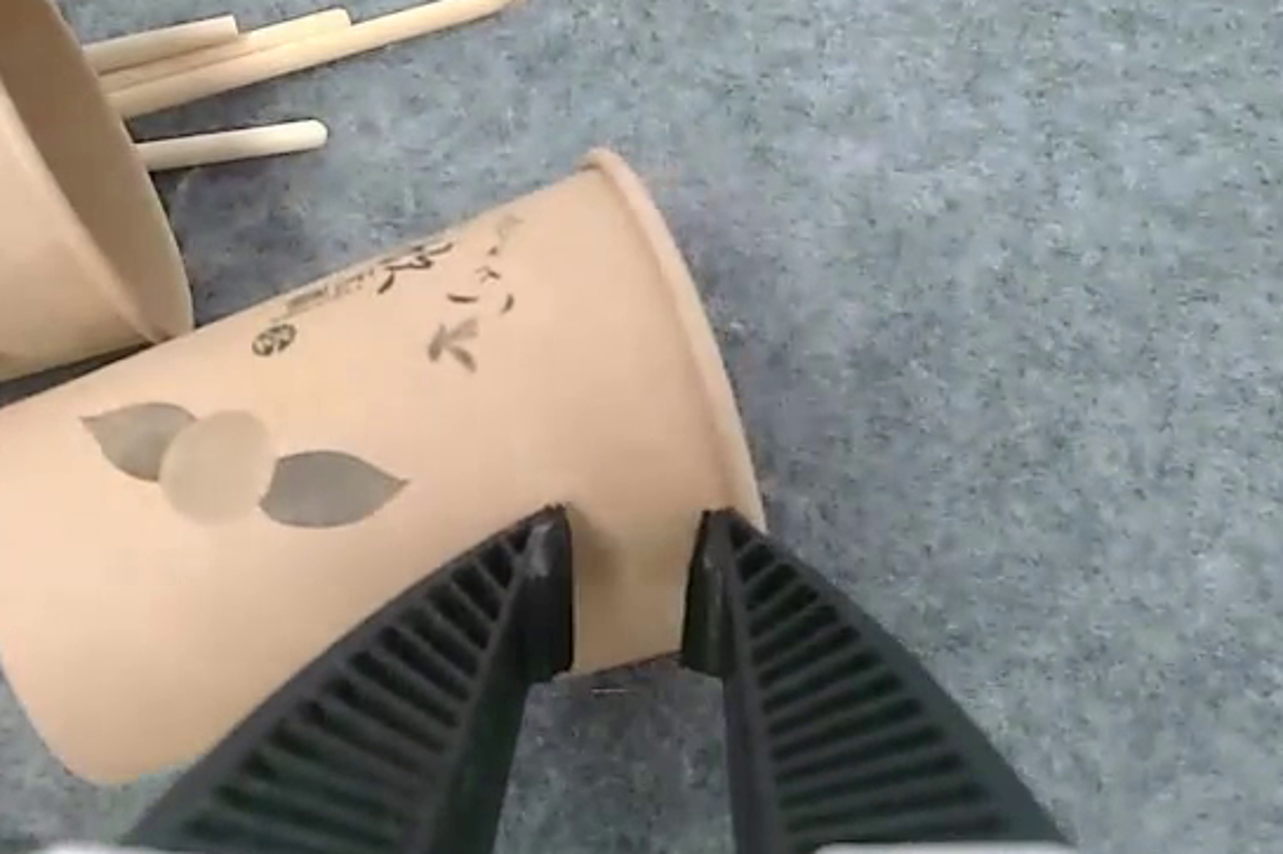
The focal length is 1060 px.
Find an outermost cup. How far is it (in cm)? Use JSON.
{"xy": [344, 478], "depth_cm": 14.0}
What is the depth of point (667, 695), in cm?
18.4
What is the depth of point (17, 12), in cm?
18.7
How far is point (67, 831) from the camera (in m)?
0.168
